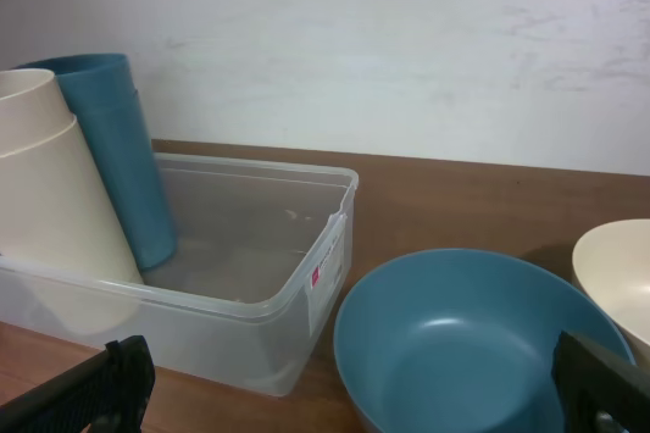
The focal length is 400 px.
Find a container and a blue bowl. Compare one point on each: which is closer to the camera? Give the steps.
Container: pixel (228, 318), depth ~ 22.5 cm
Blue bowl: pixel (453, 318), depth ~ 31.0 cm
Compare the depths: 22.5 < 31.0
Answer: container
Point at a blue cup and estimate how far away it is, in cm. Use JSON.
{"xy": [93, 75], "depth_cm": 30.4}
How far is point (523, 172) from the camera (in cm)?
55.3
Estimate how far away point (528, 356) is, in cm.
27.9
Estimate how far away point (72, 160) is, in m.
0.287
